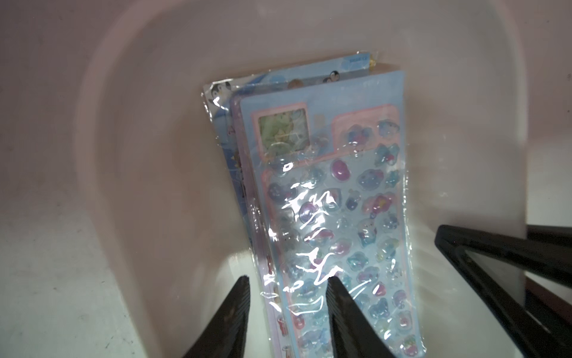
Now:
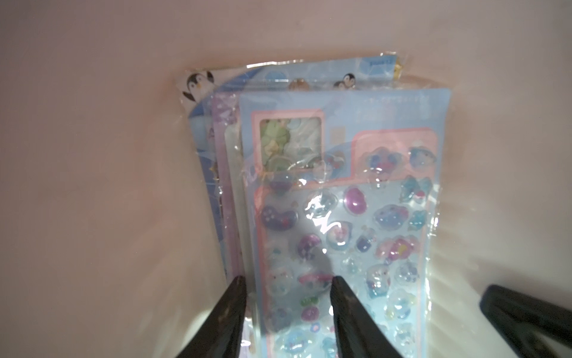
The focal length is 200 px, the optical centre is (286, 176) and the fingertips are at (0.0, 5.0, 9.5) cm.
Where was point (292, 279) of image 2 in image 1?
[299, 239]
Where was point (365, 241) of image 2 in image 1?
[352, 201]
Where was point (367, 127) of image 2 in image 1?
[342, 111]
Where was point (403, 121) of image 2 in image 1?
[370, 101]
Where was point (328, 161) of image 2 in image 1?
[314, 142]
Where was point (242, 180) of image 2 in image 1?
[253, 166]
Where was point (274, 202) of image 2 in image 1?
[277, 180]
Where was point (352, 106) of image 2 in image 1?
[328, 96]
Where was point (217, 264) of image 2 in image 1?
[243, 233]
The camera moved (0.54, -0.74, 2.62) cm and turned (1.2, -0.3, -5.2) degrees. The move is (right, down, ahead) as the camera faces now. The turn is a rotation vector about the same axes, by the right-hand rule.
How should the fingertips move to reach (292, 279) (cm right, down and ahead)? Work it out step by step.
Match in image 1: (299, 239)
Lens distortion: small
With the camera's turn undone = (299, 239) rotated by (-1.2, 0.3, 5.2) degrees = (294, 245)
Disparity in y = 245 - 279 = -34 px
Pixels from centre = 245 - 176 = 69 px
Depth = (focal length · move down - pixels from centre · move ahead) / disparity = (200 · (-0.74) - 69 · 2.62) / (-34) = (-148 - 180.78) / (-34) = -328.78 / (-34) = 9.7 cm
Right of the camera ≈ 0.3 cm
Down from the camera ≈ 4.7 cm
From the fingertips = (right, down, depth) - fingertips = (0.3, 4.7, 9.7) - (0.0, 5.0, 9.5) = (0.3, -0.3, 0.2) cm
Between the fingers? yes
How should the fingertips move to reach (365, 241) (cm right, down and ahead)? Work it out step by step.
Match in image 1: (352, 201)
Lens distortion: small, but non-square pixels can throw off triangulation
Depth by eye ≈ 11.0 cm
Right of the camera ≈ 4.4 cm
Down from the camera ≈ 3.4 cm
From the fingertips = (right, down, depth) - fingertips = (4.4, 3.4, 11.0) - (0.0, 5.0, 9.5) = (4.4, -1.6, 1.5) cm
Between the fingers? no
